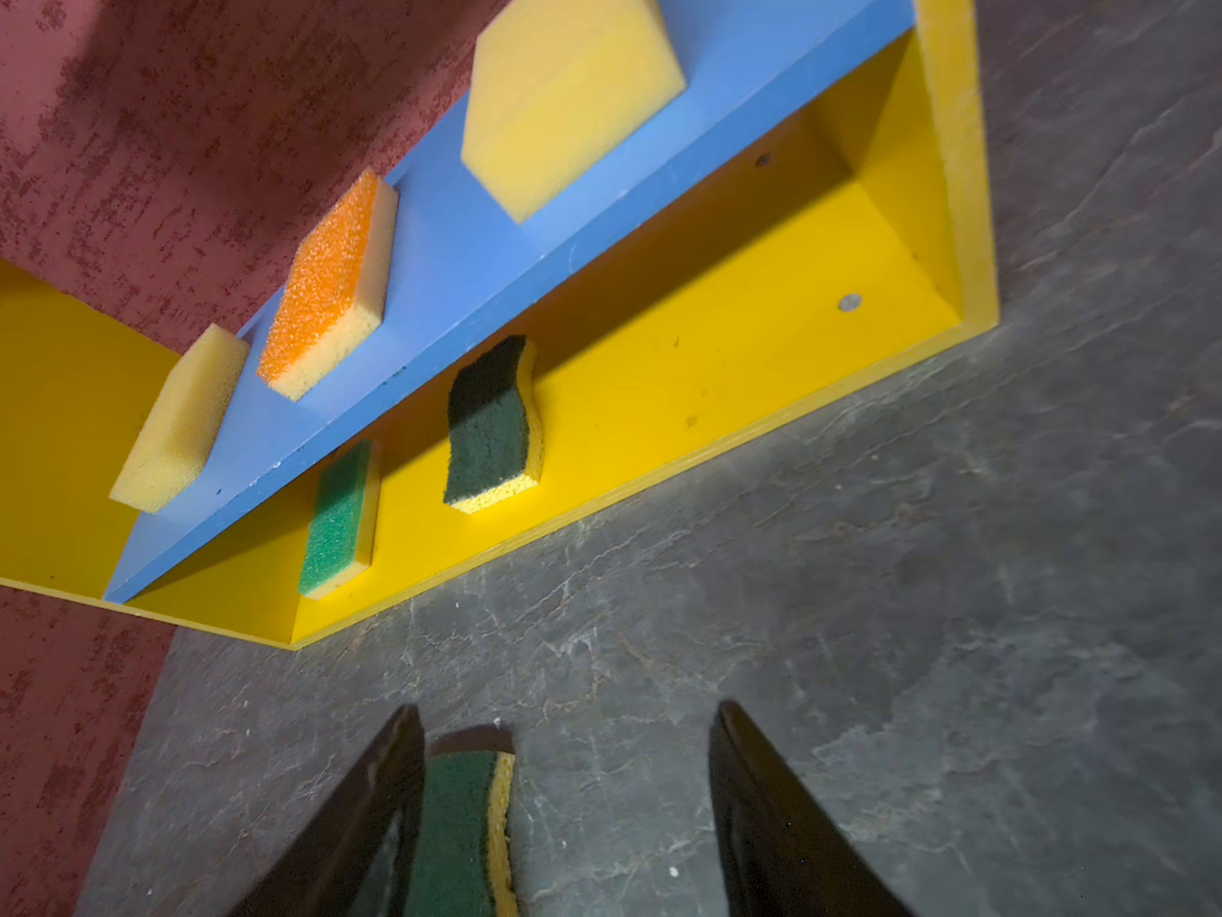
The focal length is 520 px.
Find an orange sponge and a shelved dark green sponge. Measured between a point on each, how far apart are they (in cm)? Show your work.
Orange sponge: pixel (331, 307), depth ≈ 23.2 cm
Shelved dark green sponge: pixel (492, 407), depth ≈ 35.1 cm
Gap in the image plane ≈ 6.6 cm
Depth gap = 35.1 - 23.2 = 11.9 cm
Straight-line distance = √(gap in the image plane² + depth gap²) = √(6.6² + 11.9²) = 13.6 cm
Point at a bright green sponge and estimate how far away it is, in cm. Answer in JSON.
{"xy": [342, 530], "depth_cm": 41.1}
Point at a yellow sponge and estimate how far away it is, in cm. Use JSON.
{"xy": [575, 57], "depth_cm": 15.6}
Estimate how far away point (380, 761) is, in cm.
7.9
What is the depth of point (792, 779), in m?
0.075
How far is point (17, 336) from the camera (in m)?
0.361
